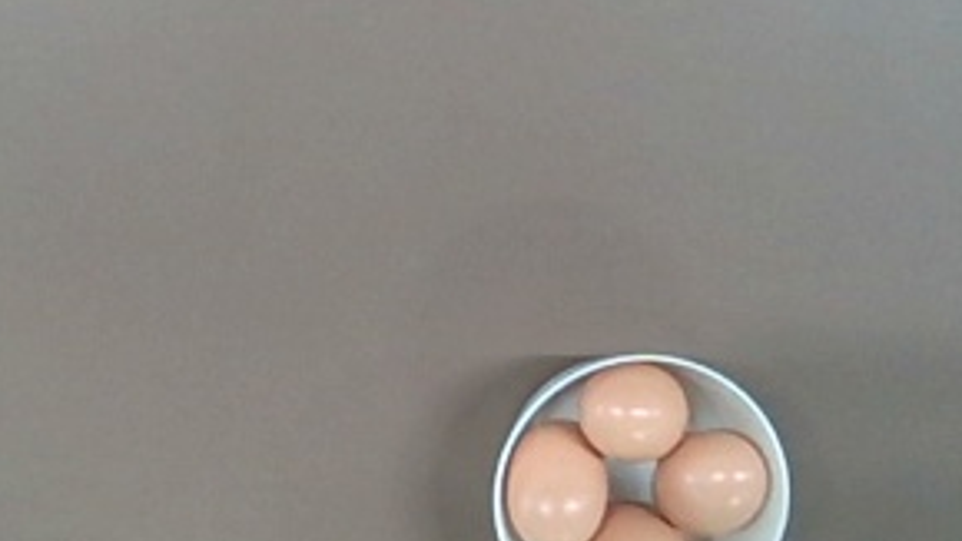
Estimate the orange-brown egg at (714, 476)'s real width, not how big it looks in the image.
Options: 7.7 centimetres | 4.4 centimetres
4.4 centimetres
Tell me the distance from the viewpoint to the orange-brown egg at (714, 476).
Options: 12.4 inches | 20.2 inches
20.2 inches
